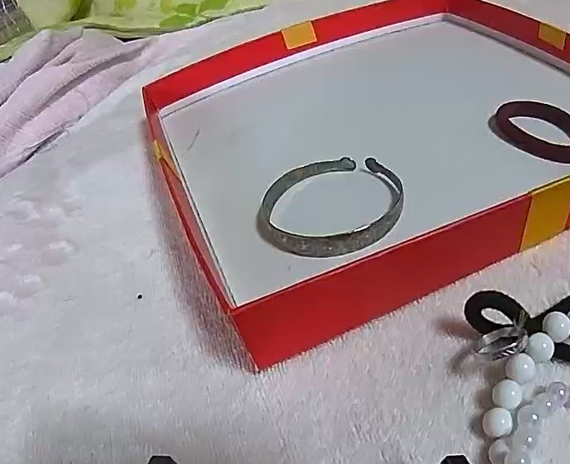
Operator: Estimate the camera's range to the spot at pixel (183, 408). Measure in meters.
Robot: 0.169
Operator: Camera distance of the spot at pixel (27, 275) in meters?
Robot: 0.262
Operator: Along the viewing direction, how far away is the spot at pixel (245, 69) in meters?
Robot: 0.372
Operator: Quick one: depth of the spot at pixel (29, 114) in meters?
Robot: 0.477
Operator: Now find how far the spot at pixel (27, 275) is from the spot at pixel (87, 439). Measure in meters.
Robot: 0.132
Operator: Could you estimate how much farther the spot at pixel (365, 96) is from the camera than the spot at pixel (87, 439) in meters?
Robot: 0.134
Operator: How far back from the lens is the spot at pixel (509, 296) in meters?
Robot: 0.168
